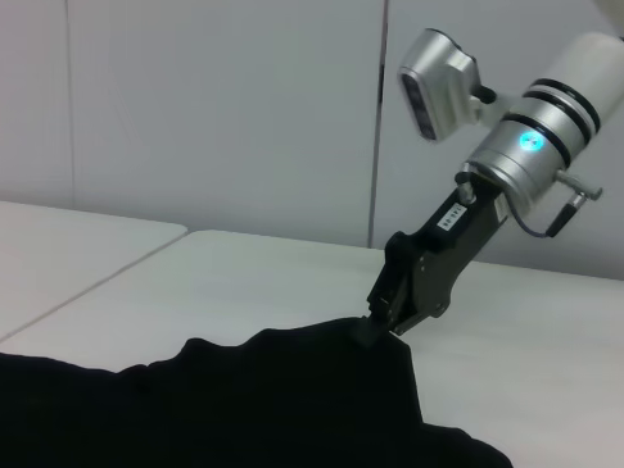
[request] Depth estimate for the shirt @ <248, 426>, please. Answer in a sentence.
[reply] I'd say 43.8cm.
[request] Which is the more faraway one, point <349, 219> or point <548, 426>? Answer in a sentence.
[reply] The farther one is point <349, 219>.
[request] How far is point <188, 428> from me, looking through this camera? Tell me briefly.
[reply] Maybe 43.5cm.
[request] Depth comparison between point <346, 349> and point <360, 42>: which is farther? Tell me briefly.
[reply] Point <360, 42>, by depth.
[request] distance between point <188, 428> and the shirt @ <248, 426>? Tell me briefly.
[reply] About 3.3cm, straight-line.
